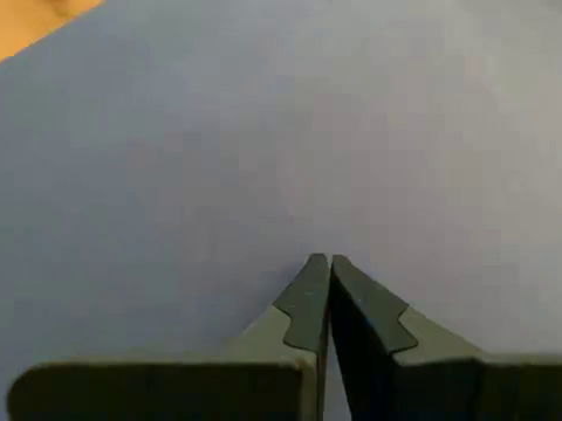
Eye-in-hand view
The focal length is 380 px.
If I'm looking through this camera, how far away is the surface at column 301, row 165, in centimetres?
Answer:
12.1cm.
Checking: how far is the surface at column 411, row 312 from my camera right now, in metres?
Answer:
0.071m.
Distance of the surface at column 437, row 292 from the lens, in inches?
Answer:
4.6in.
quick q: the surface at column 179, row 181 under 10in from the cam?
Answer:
Yep.
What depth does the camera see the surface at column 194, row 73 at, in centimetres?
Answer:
12.4cm.
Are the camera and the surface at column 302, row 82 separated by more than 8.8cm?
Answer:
Yep.
